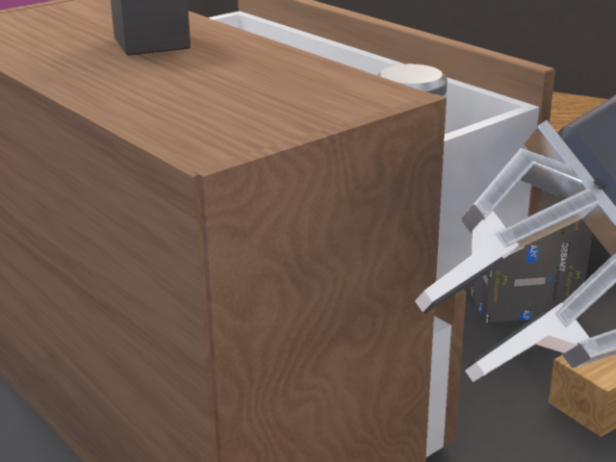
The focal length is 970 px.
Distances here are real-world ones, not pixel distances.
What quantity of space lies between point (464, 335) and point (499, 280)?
63 millimetres

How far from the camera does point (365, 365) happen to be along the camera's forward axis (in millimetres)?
655

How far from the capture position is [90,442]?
760 millimetres

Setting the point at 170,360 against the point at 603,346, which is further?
the point at 170,360

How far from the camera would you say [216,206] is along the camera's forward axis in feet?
1.71

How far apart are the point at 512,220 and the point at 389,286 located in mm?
147

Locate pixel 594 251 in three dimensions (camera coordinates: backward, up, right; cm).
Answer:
(-102.4, -2.2, 30.2)

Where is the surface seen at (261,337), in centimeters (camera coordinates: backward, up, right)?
(-57.9, -6.3, -2.8)

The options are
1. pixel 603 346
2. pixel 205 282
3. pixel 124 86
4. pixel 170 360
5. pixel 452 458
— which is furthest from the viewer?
pixel 452 458

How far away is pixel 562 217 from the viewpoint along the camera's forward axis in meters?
0.40

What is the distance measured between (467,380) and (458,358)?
0.452ft

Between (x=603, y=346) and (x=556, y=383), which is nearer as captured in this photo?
(x=603, y=346)

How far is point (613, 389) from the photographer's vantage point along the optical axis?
31.17 inches

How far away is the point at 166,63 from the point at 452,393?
336mm

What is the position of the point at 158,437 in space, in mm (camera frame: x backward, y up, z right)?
(-652, -139, -100)

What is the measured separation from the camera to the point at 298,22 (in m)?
0.90

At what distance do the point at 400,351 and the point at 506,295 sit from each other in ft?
1.01

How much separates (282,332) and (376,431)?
14.5 cm

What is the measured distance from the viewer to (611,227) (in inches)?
16.06

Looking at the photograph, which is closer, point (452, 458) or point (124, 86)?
point (124, 86)

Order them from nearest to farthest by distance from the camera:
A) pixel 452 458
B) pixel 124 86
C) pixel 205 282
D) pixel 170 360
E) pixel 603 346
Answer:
1. pixel 603 346
2. pixel 205 282
3. pixel 170 360
4. pixel 124 86
5. pixel 452 458

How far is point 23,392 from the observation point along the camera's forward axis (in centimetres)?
85.8

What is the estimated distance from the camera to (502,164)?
2.311ft
